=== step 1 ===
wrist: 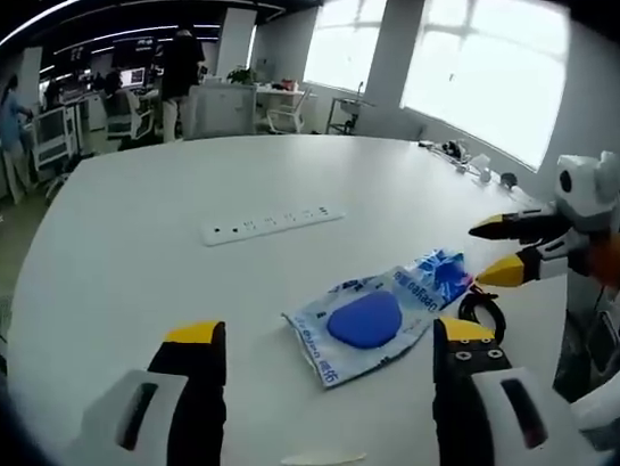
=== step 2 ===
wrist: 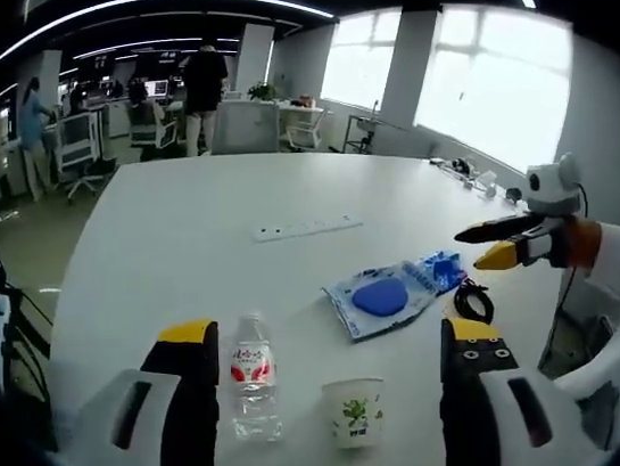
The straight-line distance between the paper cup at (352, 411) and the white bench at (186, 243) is 43 cm.
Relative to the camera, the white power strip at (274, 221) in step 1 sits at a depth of 47 cm.
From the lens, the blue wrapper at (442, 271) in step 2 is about 48 cm away.
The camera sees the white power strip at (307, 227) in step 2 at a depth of 58 cm.
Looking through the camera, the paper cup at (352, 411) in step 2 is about 20 cm away.
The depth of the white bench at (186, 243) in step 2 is 46 cm.
